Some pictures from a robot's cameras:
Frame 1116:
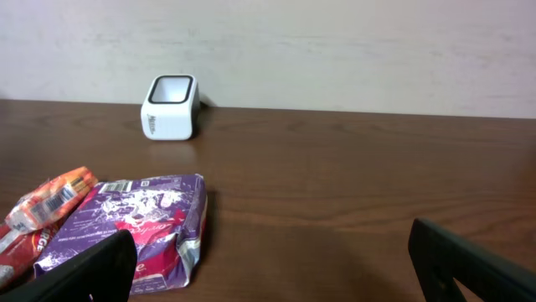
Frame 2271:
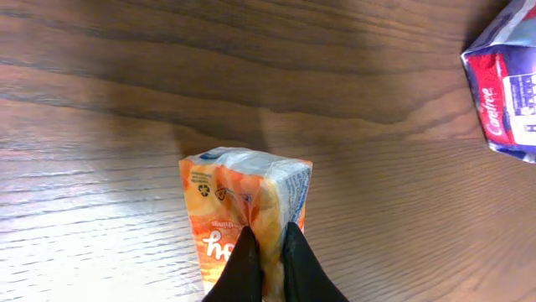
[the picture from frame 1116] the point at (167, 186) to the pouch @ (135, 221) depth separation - 4.9 centimeters
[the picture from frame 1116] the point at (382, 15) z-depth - 49.1 centimeters
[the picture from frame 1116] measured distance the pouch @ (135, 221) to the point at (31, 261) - 12.8 centimeters
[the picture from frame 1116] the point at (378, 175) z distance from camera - 39.5 centimeters
